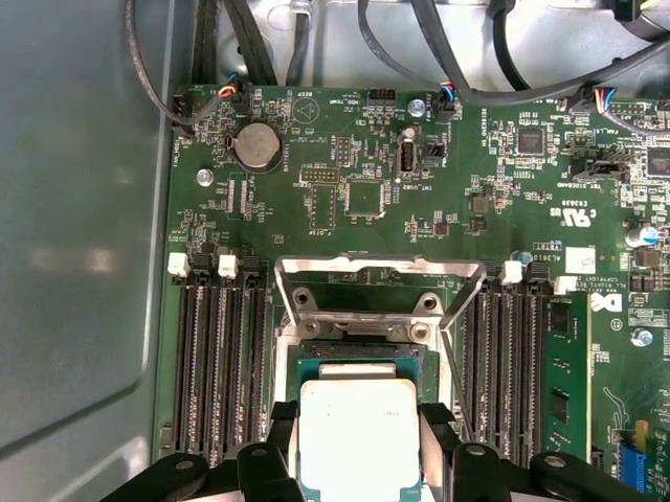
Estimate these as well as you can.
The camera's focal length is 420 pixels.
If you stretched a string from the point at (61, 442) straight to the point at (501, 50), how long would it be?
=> 23.1 cm
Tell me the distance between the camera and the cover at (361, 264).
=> 18.0 cm
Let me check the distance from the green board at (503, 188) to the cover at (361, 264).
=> 7.2 cm
